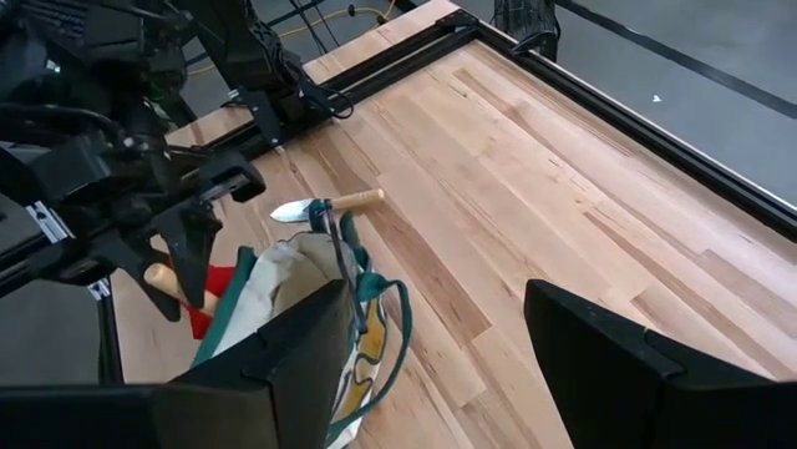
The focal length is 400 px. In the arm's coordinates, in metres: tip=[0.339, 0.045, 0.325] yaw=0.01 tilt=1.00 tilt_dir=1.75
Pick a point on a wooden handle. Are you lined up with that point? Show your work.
Wooden handle: at (158, 275)
Going straight down, the gripper lands at: (508, 447)
Offset right in the picture ~ -0.233 m
Offset up in the picture ~ 0.095 m
Picture right, in the arm's axes = (cos(yaw), sin(yaw)) = (cos(0.01), sin(0.01)) = (1.000, 0.010)
Picture up, in the arm's axes = (-sin(yaw), cos(yaw)) = (-0.010, 1.000)
Move = offset right * picture right + offset up * picture up = -0.233 * (1.000, 0.010) + 0.095 * (-0.010, 1.000) = (-0.234, 0.093) m
New position = tip + move = (0.339, 0.045) + (-0.234, 0.093) = (0.105, 0.138) m
Distance to move = sqrt((-0.234)**2 + 0.093**2) = 0.252 m
Lined up (within 0.02 m)? 0.252 >= 0.02, so no
